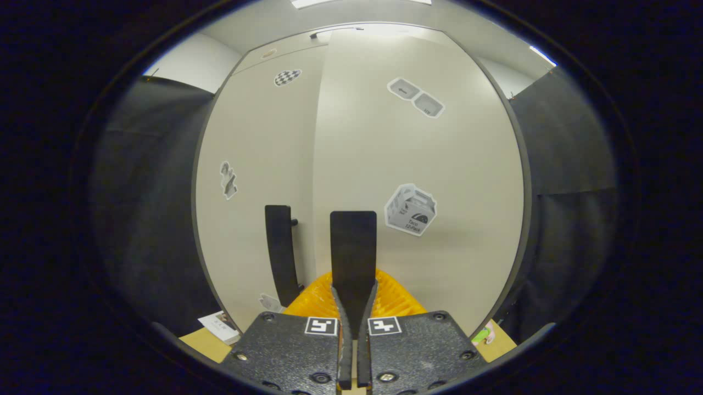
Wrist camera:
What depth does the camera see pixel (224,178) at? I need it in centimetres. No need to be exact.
Approximately 22 cm.
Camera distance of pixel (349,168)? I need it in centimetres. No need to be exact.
Approximately 15 cm.
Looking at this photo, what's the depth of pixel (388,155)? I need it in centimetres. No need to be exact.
Approximately 15 cm.
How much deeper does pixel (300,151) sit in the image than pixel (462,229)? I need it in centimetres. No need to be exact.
Approximately 5 cm.
